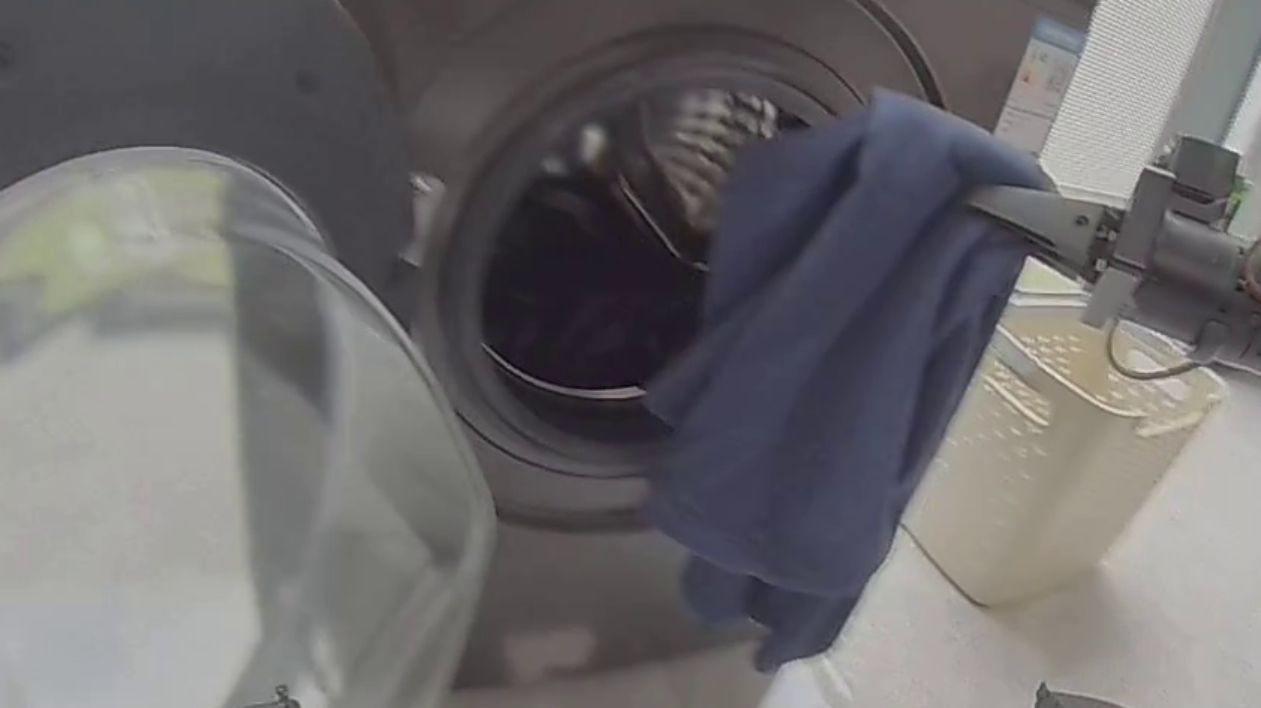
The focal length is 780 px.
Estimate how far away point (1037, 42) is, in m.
0.524
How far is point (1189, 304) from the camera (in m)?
0.315
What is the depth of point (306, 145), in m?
0.274
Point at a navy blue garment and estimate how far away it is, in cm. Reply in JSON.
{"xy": [857, 291], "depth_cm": 38.3}
